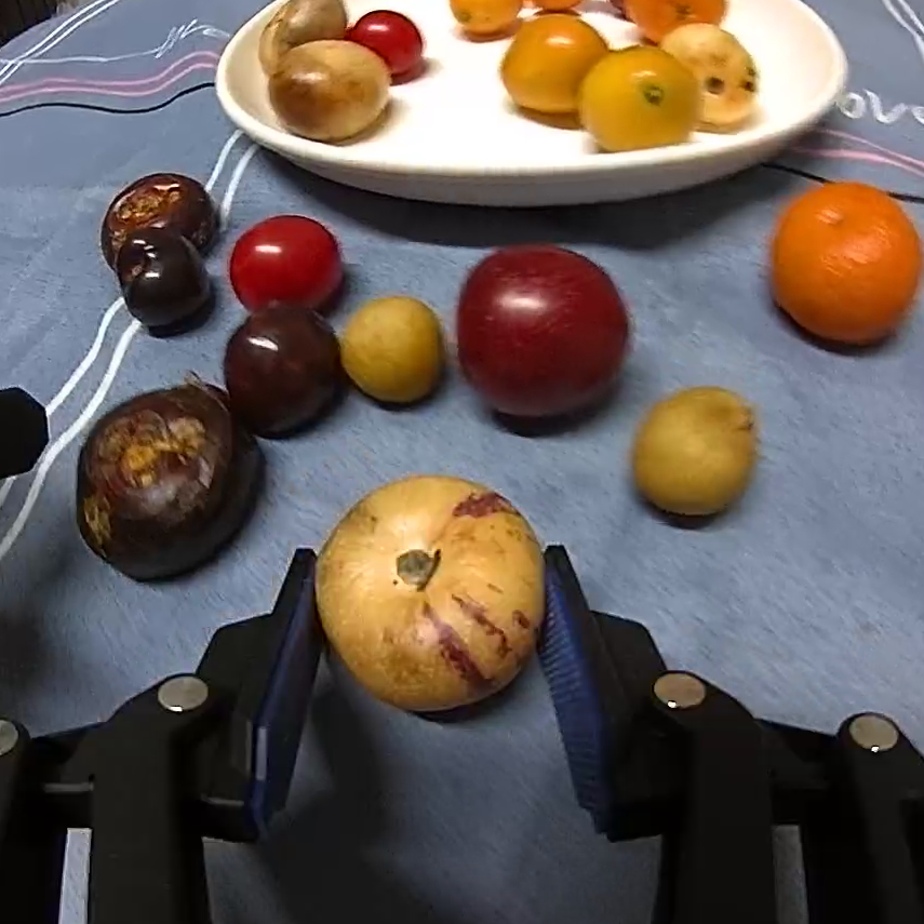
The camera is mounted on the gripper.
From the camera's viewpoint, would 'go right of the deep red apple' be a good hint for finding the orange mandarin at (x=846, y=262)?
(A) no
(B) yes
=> (B) yes
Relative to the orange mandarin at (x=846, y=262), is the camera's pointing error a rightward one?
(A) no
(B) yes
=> (A) no
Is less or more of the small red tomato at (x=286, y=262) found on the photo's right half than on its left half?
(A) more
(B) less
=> (B) less
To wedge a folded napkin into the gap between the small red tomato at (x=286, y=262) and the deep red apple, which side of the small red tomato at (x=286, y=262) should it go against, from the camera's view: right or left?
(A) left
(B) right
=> (B) right
